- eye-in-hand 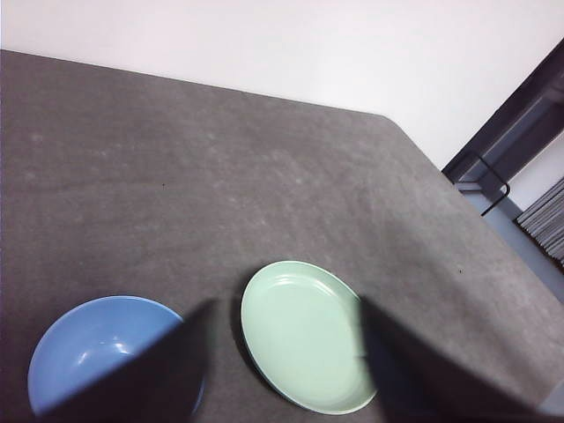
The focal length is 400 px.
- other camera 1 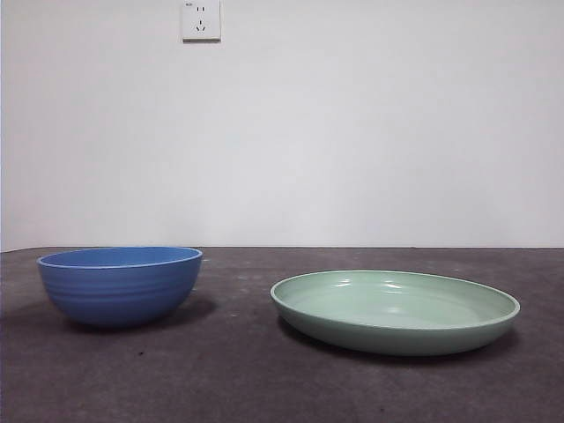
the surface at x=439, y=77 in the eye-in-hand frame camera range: 47.5 inches.
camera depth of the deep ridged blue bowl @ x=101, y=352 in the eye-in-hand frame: 14.7 inches.
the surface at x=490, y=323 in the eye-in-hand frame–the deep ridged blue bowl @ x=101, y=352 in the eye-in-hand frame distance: 25.3 inches.
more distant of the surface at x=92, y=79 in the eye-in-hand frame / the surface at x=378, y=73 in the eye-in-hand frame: The surface at x=378, y=73 in the eye-in-hand frame.
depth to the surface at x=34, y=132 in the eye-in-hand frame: 20.7 inches.
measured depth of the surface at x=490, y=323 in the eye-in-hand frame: 28.4 inches.
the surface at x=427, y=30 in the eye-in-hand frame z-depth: 40.2 inches.
